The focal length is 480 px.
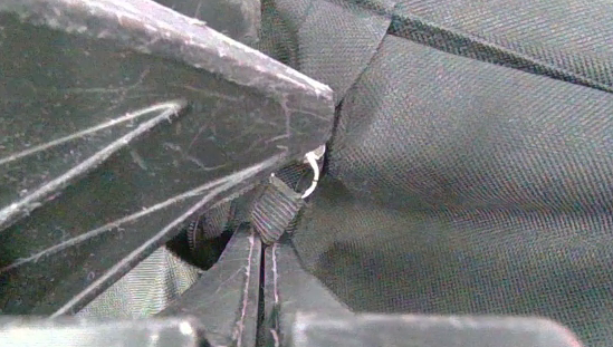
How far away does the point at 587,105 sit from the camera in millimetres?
133

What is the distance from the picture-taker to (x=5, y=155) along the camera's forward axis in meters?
0.065

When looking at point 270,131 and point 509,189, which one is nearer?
point 270,131

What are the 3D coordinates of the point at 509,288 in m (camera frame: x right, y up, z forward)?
(0.057, -0.033, 0.140)

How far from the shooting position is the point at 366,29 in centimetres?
13.8

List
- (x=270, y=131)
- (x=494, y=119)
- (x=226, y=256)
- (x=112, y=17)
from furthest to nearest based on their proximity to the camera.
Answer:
(x=494, y=119)
(x=226, y=256)
(x=270, y=131)
(x=112, y=17)

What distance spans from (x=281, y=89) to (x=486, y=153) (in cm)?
7.2

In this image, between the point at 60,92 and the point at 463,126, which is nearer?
the point at 60,92

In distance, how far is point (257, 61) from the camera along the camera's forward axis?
82 mm

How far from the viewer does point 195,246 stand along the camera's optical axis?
0.479 ft

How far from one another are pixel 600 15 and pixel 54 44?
13.8 cm

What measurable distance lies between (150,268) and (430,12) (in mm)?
127

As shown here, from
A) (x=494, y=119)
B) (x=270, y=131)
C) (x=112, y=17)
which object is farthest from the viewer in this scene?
(x=494, y=119)

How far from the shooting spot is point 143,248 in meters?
0.086

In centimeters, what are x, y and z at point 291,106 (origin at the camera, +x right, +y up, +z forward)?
(-0.3, 1.2, 8.9)

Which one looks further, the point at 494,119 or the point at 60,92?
the point at 494,119

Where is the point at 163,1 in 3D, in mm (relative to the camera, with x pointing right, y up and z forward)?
(-32, 38, 106)

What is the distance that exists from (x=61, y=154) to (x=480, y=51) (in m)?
0.114

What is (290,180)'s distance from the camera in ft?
0.433

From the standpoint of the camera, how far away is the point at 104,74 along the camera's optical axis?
6.6cm

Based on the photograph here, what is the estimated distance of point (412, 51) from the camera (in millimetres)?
140

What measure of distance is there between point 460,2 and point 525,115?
37mm
